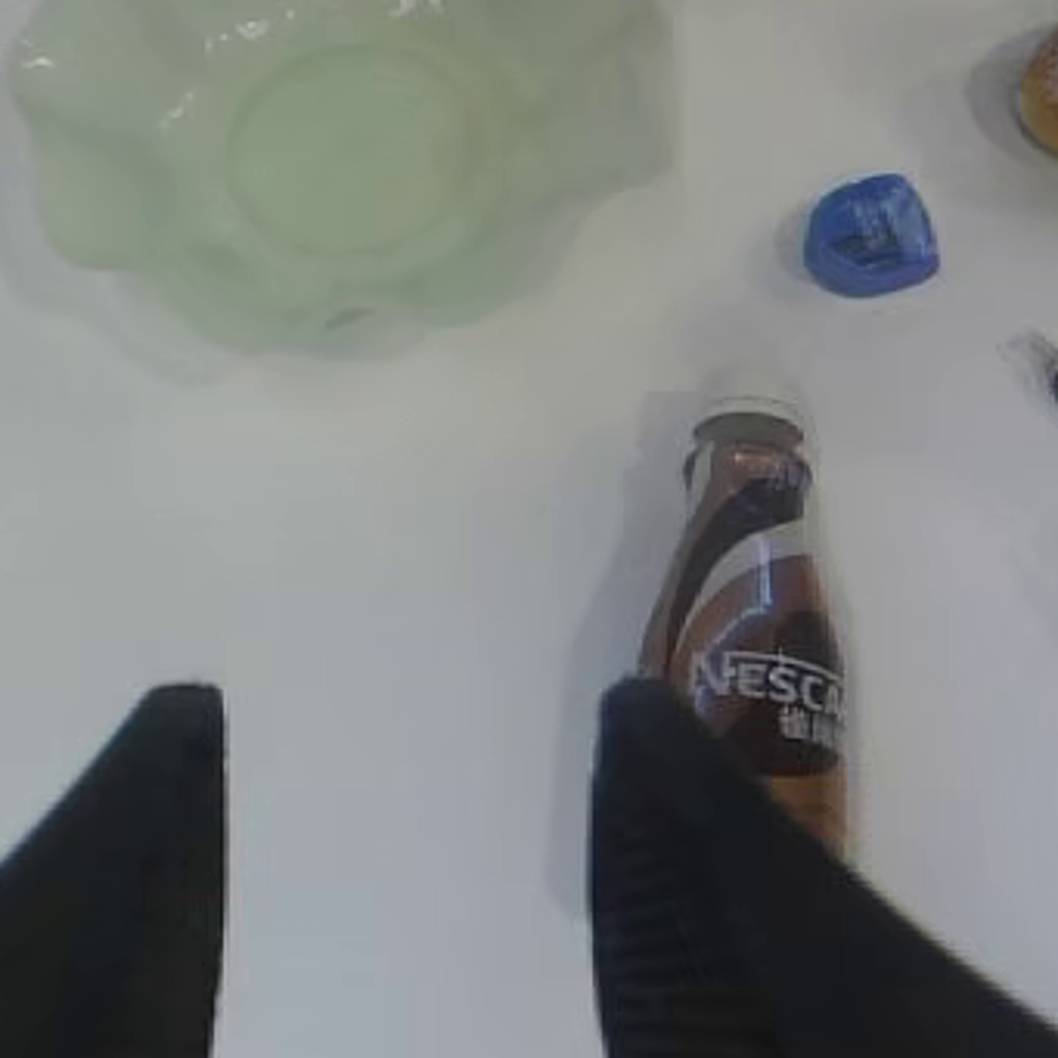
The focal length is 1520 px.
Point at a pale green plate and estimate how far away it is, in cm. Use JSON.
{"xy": [336, 60], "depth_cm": 57.7}
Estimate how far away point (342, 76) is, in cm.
57.4
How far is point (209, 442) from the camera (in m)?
0.520
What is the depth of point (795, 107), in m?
0.545
